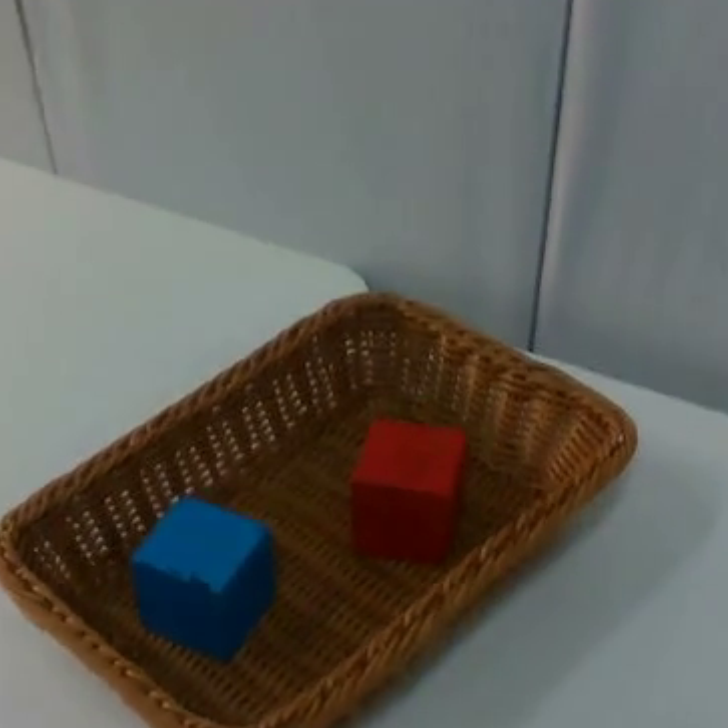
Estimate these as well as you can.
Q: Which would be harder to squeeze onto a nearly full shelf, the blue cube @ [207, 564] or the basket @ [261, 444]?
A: the basket
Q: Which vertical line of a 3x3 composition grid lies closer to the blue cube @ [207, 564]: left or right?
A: left
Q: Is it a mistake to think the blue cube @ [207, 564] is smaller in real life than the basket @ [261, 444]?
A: no
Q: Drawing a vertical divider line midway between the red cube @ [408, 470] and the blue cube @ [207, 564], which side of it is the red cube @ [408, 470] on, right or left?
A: right
